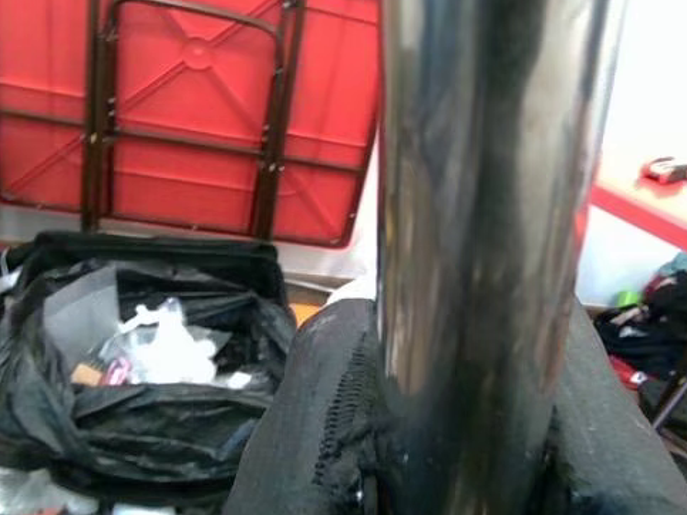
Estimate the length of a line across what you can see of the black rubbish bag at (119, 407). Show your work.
True span ≈ 40.9 cm
Opposite edges: (89, 493), (170, 263)
Span in the image = √((170 - 89)² + (493 - 263)²) = 244 px
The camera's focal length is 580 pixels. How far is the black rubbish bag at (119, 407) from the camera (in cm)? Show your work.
Depth = focal length · true span / span in the image = 580 · 40.9 / 244 = 97.2 cm
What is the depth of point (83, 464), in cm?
82.2
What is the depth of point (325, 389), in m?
0.07
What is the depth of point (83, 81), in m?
1.22
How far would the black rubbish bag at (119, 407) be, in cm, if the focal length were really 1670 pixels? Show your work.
Depth = focal length · true span / span in the image = 1670 · 40.9 / 244 = 279.9 cm
